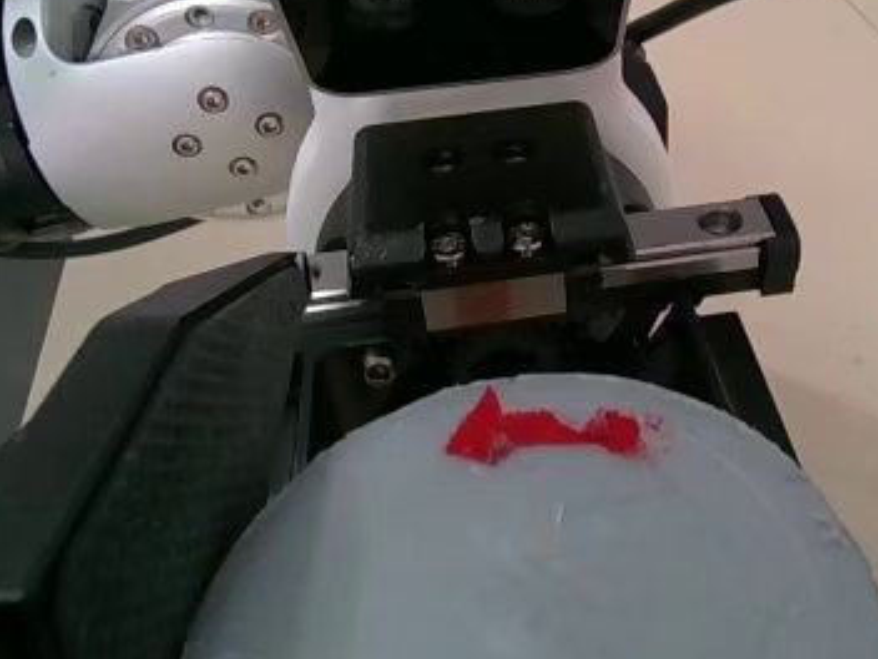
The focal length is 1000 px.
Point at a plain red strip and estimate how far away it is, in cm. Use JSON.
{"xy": [495, 433], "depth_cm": 7.8}
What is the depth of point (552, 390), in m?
0.090
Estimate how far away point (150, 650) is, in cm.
6.5
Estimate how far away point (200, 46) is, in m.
0.189
